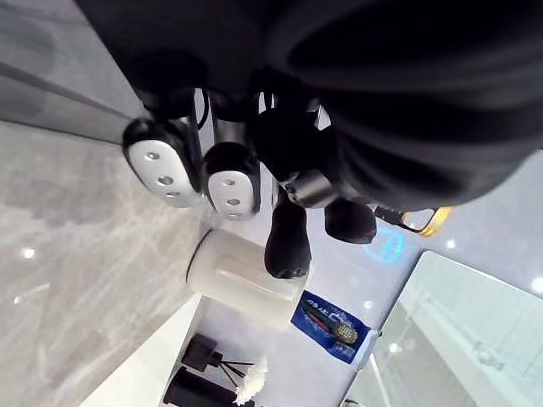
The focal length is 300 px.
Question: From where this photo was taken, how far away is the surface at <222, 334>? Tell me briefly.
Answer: From the lens, the surface at <222, 334> is about 53.1 centimetres away.

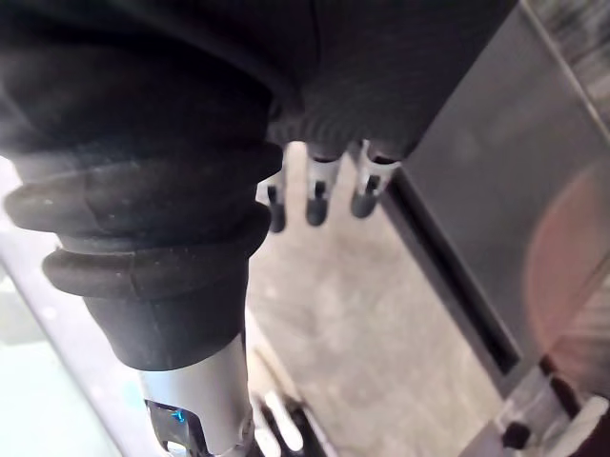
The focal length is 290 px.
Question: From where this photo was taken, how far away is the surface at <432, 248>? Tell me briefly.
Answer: From the lens, the surface at <432, 248> is about 27.0 centimetres away.

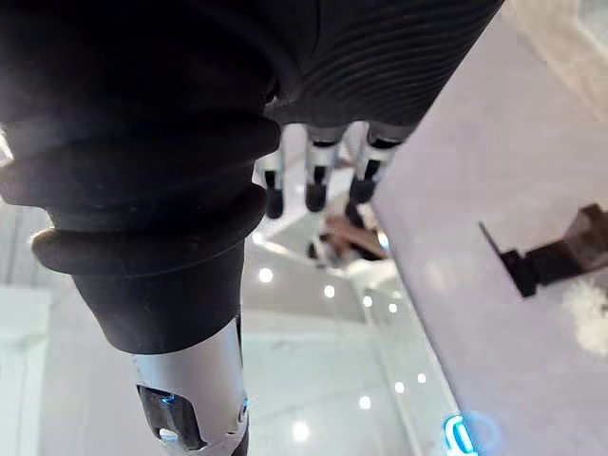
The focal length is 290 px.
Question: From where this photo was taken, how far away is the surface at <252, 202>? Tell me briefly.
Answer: From the lens, the surface at <252, 202> is about 6.7 centimetres away.

